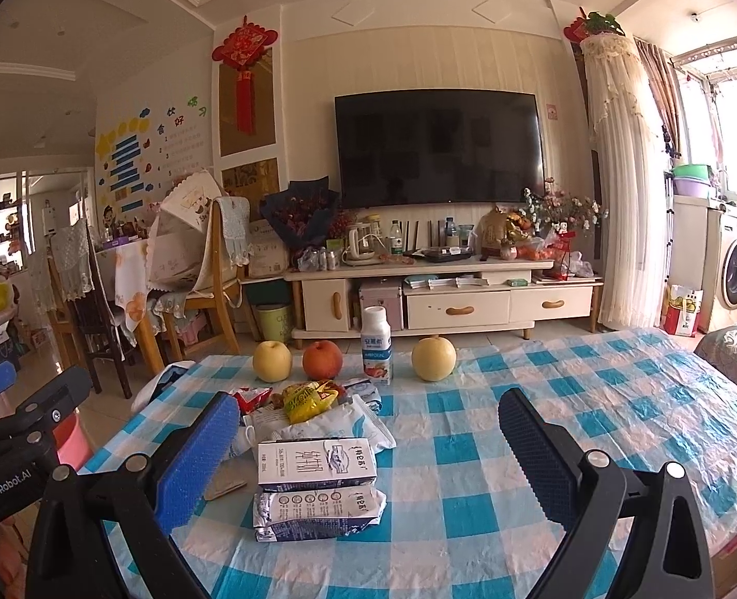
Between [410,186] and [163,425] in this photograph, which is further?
[410,186]

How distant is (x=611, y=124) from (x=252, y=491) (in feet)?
6.872

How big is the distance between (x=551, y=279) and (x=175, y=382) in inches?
68.68

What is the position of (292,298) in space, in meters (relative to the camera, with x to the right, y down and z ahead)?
(-0.438, -0.004, 1.805)

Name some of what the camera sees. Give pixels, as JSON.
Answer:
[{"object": "checked cloth", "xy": [576, 428]}]

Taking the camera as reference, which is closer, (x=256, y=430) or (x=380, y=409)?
(x=256, y=430)

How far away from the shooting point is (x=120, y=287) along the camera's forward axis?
119.7 centimetres

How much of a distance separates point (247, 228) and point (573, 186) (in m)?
2.022

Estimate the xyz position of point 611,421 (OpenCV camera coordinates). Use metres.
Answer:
(0.367, 0.182, 0.352)

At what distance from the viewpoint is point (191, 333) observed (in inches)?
73.77

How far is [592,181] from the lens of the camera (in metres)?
1.595

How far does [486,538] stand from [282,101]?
7.160ft

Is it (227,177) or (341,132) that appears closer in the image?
(341,132)

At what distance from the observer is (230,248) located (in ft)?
5.004

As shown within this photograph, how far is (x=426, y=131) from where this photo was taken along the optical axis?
1624 mm

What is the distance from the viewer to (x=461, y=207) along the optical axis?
1781 mm

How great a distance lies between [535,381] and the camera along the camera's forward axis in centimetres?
50.2

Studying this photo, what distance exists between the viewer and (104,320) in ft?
3.845
